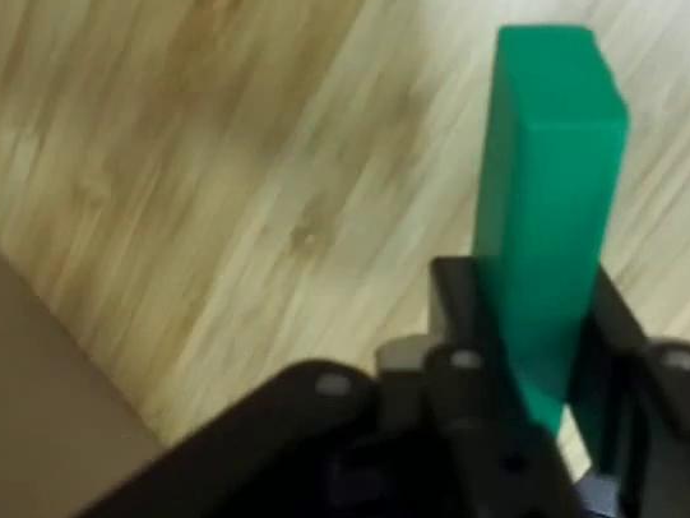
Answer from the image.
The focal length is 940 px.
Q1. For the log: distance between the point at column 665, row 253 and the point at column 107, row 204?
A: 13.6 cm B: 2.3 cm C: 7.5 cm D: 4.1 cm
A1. A

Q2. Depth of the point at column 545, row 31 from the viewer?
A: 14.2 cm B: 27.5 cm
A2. A

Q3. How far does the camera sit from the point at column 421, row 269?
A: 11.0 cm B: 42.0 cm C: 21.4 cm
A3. C

